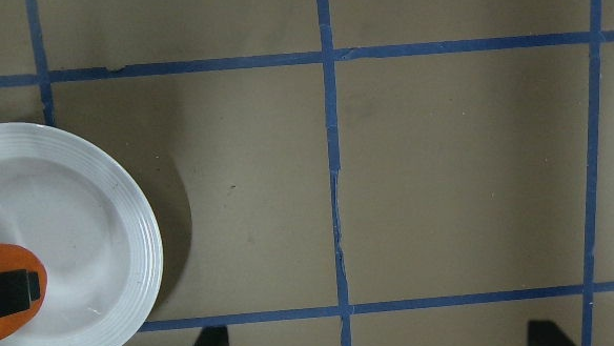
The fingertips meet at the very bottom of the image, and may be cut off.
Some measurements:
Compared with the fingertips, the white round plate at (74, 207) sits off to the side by 25 cm to the left.
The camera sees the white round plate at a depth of 43 cm.
